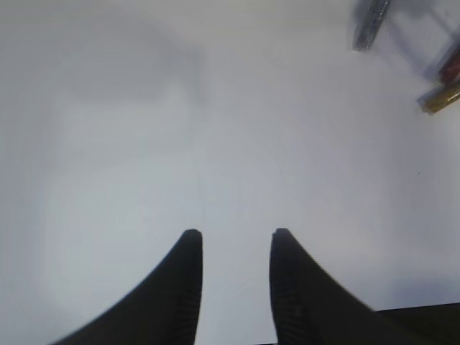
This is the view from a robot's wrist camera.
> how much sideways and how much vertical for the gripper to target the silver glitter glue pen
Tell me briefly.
Just 118 mm right and 72 mm up.
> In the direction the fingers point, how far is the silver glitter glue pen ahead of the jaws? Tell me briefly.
About 234 mm, forward only.
